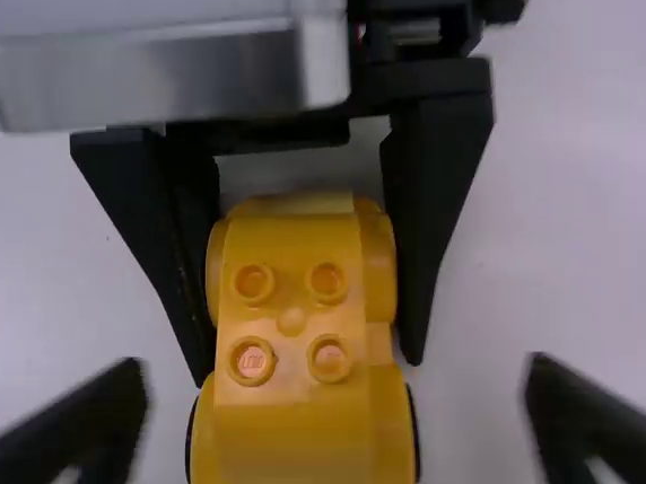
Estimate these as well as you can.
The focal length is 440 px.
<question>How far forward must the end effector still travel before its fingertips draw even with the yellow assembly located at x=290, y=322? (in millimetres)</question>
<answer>10 mm</answer>
